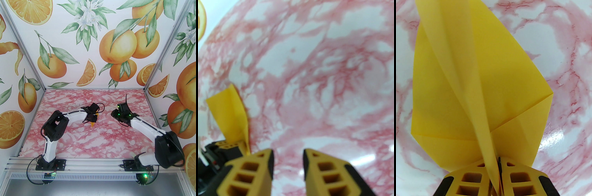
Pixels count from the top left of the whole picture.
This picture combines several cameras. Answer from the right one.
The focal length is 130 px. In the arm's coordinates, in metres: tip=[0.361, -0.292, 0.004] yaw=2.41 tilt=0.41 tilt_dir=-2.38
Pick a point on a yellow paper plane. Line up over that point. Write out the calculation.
Yellow paper plane: at (461, 94)
Spot straight below the gripper: (488, 157)
Offset right in the picture ≈ -0.017 m
Offset up in the picture ≈ 0.048 m
Picture right, in the arm's axes = (cos(yaw), sin(yaw)) = (cos(2.41), sin(2.41)) = (-0.744, 0.668)
Picture up, in the arm's axes = (-sin(yaw), cos(yaw)) = (-0.668, -0.744)
Move = offset right × picture right + offset up × picture up = -0.017 × (-0.744, 0.668) + 0.048 × (-0.668, -0.744) = (-0.019, -0.047) m
New position = tip + move = (0.361, -0.292) + (-0.019, -0.047) = (0.342, -0.339) m
Length of the move = √((-0.019)² + (-0.047)²) = 0.051 m
Lined up to begin with (within 0.02 m)? 0.051 ≥ 0.02, so no
